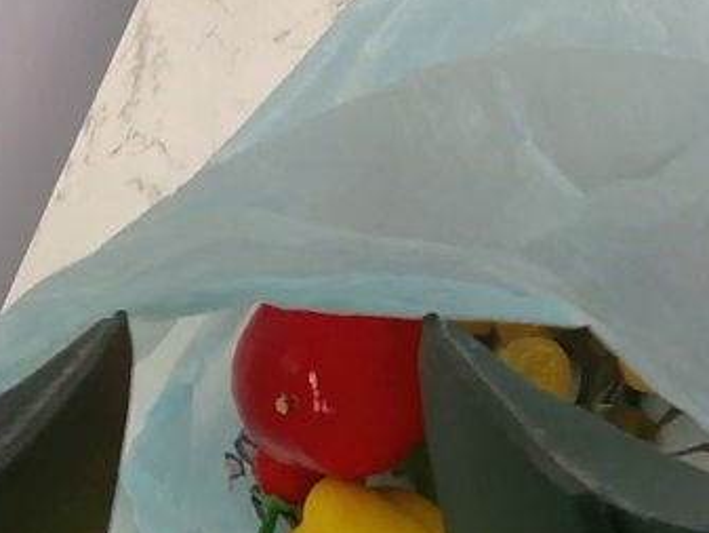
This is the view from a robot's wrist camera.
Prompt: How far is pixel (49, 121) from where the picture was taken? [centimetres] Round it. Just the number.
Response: 64

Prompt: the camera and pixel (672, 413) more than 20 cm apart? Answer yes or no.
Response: Yes.

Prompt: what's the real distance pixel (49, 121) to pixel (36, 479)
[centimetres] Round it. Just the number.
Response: 61

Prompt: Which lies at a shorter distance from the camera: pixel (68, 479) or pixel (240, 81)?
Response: pixel (68, 479)

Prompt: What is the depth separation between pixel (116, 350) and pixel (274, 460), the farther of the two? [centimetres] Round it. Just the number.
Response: 20

